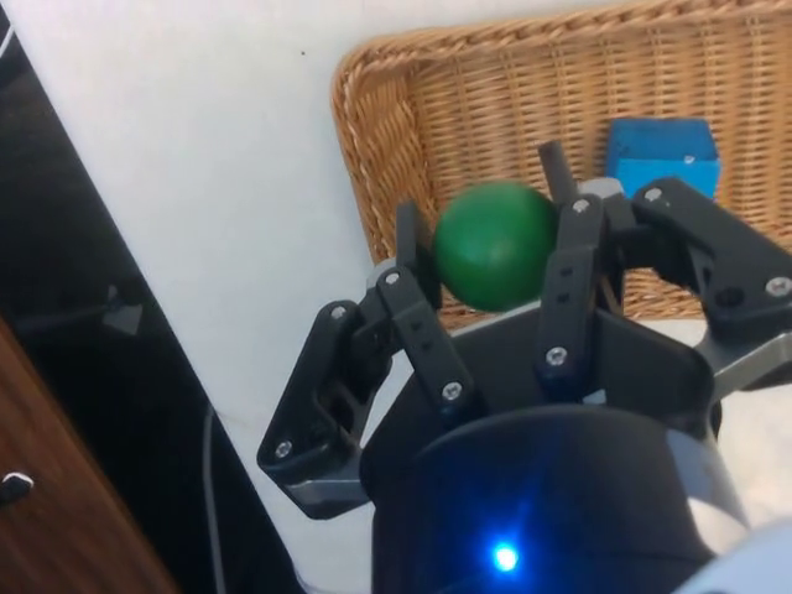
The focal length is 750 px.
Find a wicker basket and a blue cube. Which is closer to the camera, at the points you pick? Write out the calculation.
Wicker basket: pixel (443, 110), depth ≈ 44.0 cm
Blue cube: pixel (650, 149), depth ≈ 39.3 cm
Depths: 39.3 < 44.0
Closer to the camera: blue cube
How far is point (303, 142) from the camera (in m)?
0.488
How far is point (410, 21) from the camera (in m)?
0.429
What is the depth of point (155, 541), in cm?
94.4
